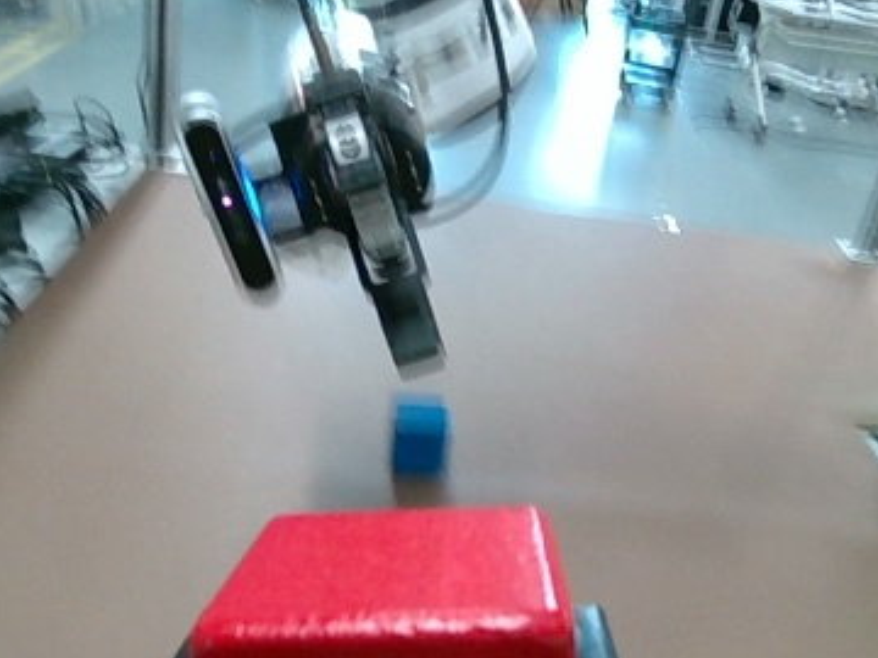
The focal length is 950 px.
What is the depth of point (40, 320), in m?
1.018
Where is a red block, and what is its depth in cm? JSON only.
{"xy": [384, 654], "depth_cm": 11.9}
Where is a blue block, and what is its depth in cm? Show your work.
Position in the image: (420, 432)
Endpoints: (420, 398), (420, 476)
Span in the image = 476 - 398 = 78 px
True span ≈ 7.2 cm
Distance = focal length × true span / span in the image = 950 × 7.2 / 78 = 87.7 cm
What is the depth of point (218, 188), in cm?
54.4
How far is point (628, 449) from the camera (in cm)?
96.2
